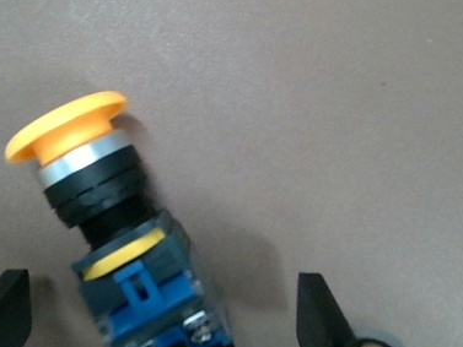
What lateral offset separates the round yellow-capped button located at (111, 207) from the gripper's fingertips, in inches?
My estimate is 0.6 in to the left.
